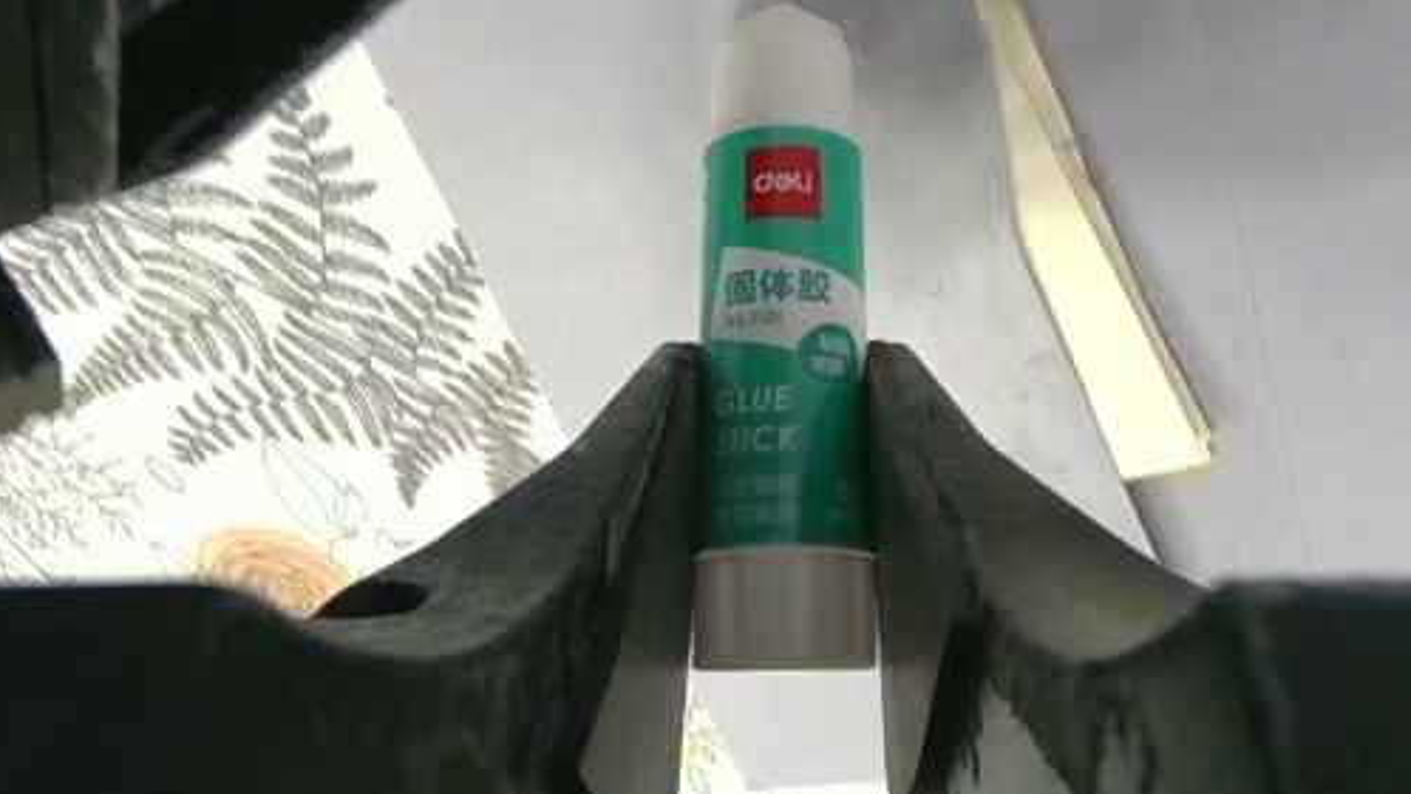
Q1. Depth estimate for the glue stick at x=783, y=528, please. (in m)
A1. 0.124

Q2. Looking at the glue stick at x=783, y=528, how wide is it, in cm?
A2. 1.8

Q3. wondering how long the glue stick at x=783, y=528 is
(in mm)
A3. 75

